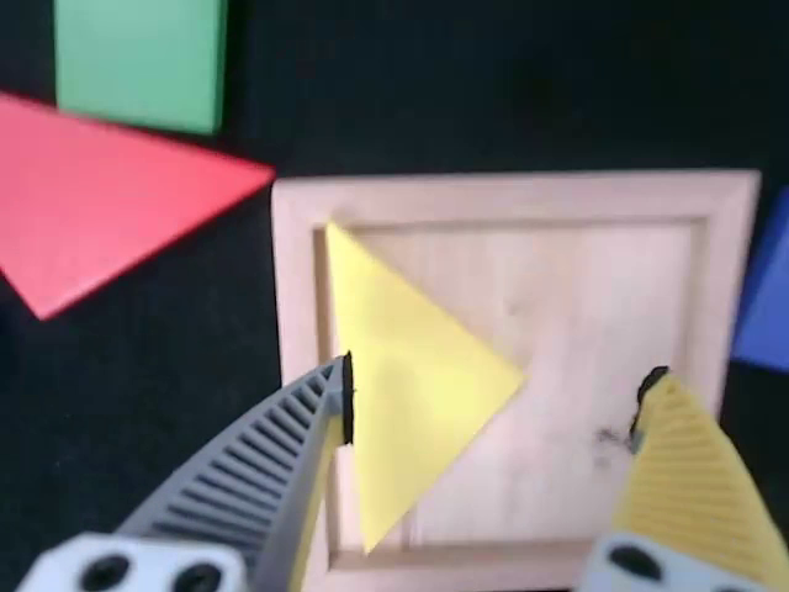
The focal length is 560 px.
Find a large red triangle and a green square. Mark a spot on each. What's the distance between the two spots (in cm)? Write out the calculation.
Large red triangle: pixel (112, 205), depth ≈ 13.6 cm
Green square: pixel (142, 63), depth ≈ 12.6 cm
Difference across the image ≈ 3.2 cm
Depth difference = 13.6 − 12.6 = 1.0 cm
Distance = √(difference across the image² + depth difference²) = √(3.2² + 1.0²) = 3.4 cm
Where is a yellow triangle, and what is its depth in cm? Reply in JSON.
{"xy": [413, 376], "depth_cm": 14.7}
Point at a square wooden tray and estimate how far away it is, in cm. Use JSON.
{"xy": [517, 197], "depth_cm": 13.8}
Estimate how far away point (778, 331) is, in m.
0.147
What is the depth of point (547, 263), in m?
0.147
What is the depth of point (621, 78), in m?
0.137
